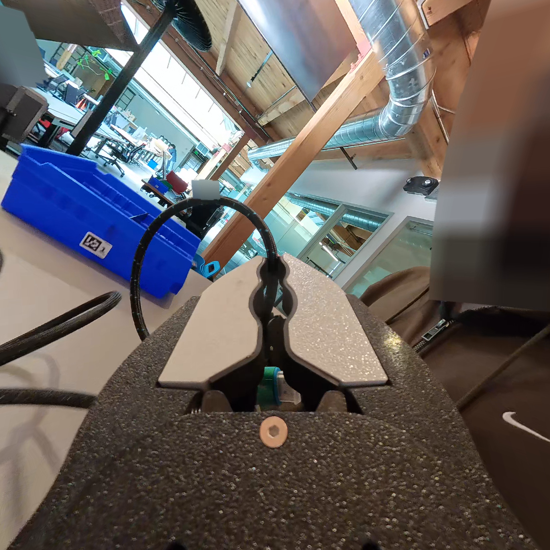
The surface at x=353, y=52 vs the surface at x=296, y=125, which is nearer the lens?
The surface at x=353, y=52.

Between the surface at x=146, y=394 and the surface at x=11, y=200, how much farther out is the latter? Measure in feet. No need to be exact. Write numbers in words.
One foot.

